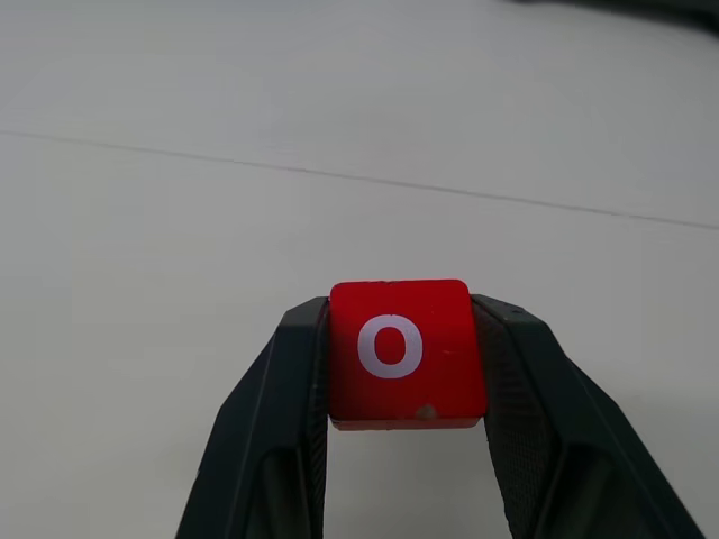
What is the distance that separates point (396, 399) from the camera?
85 mm

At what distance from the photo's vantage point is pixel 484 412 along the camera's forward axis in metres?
0.084

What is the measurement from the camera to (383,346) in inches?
3.48

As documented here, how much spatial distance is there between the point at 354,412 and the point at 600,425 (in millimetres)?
42

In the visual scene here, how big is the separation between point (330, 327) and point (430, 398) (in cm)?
2.4

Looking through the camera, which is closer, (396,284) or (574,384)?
(574,384)

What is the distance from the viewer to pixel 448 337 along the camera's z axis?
0.089m

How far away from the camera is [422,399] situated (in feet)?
0.278

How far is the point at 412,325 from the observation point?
0.294ft

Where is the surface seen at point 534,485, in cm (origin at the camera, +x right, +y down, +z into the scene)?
(2.7, 3.2, 6.4)

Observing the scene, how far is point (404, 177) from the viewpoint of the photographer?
231 millimetres

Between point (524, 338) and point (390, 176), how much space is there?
17.0 cm

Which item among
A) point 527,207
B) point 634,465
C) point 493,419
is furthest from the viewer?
point 527,207

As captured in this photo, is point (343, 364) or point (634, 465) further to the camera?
point (343, 364)

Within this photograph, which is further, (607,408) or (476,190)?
(476,190)

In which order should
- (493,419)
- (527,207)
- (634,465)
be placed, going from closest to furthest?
(634,465) → (493,419) → (527,207)

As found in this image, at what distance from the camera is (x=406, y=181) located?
230mm

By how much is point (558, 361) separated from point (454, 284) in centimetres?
3.0

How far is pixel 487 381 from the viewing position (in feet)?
0.276

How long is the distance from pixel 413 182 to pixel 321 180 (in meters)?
0.047

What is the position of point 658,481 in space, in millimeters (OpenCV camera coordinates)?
(40, 28, 57)

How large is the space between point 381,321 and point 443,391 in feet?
0.059

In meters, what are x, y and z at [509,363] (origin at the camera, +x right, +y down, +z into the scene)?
(0.026, 0.015, 0.072)
